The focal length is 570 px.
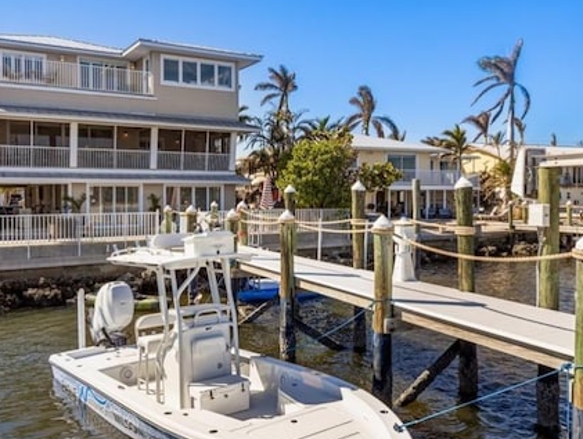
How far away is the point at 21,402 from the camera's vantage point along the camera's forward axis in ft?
33.1

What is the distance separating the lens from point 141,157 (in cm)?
2537

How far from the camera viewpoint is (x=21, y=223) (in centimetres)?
1954

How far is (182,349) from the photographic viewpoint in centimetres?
739

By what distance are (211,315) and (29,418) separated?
3667 mm

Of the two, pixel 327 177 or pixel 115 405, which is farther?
pixel 327 177

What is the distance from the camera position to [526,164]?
41.1 ft

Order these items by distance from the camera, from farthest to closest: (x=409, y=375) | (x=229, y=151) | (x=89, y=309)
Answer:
(x=229, y=151) → (x=89, y=309) → (x=409, y=375)

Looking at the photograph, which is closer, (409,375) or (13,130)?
(409,375)

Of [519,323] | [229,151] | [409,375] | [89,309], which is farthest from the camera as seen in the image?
[229,151]

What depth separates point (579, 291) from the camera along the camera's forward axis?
5676mm

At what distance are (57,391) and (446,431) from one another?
6782mm

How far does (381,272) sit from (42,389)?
678cm

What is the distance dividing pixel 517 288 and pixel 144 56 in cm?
1879

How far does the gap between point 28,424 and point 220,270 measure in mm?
3998

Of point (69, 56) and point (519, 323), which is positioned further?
point (69, 56)

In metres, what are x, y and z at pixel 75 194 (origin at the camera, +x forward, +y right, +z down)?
(23.82, -9.11, -1.05)

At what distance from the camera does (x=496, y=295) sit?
64.6ft

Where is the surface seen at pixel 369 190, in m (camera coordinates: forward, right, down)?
(30.02, 4.08, -1.54)

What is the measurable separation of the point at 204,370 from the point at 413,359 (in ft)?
19.5

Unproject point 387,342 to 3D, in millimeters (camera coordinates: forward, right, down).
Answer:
(8726, 1449, 1867)

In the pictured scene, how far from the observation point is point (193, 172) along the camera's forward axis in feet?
86.4

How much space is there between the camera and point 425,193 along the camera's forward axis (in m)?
39.2
